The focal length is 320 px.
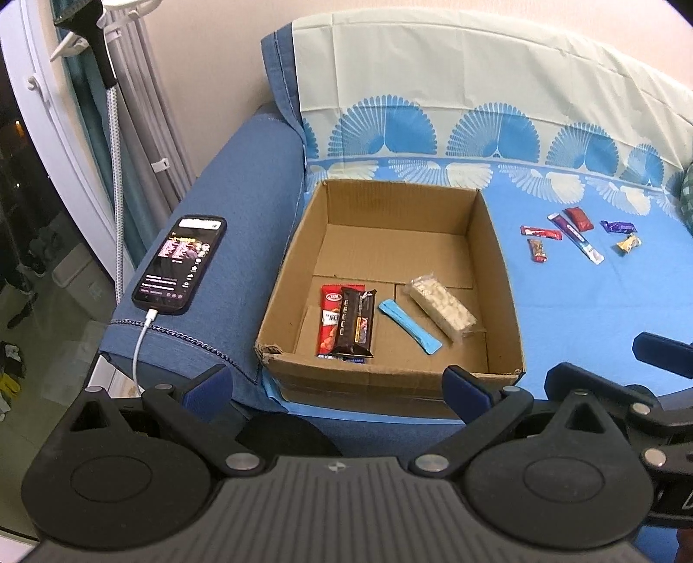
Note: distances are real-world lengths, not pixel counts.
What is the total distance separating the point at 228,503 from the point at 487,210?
502 mm

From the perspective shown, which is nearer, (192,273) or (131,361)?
(131,361)

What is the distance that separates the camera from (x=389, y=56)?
0.599m

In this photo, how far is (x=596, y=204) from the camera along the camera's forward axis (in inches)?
25.01

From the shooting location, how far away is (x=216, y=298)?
35.5cm

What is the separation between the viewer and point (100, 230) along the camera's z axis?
0.877 m

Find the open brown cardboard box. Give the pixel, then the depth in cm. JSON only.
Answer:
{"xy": [390, 277], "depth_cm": 51.0}

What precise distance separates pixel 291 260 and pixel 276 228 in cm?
10.9

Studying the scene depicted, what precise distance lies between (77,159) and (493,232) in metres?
1.139

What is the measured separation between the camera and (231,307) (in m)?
0.364

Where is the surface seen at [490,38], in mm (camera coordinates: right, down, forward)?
(361, -602, 530)

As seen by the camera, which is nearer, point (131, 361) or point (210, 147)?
point (131, 361)

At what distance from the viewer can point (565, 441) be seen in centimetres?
5.8

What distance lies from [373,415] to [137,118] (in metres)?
0.859

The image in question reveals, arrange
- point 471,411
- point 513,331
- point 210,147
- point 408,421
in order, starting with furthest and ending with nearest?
point 210,147 → point 408,421 → point 513,331 → point 471,411

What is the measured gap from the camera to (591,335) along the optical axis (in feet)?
1.375

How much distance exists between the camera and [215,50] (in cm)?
71.2

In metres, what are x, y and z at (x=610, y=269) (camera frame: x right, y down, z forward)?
(0.571, -0.042, 0.500)
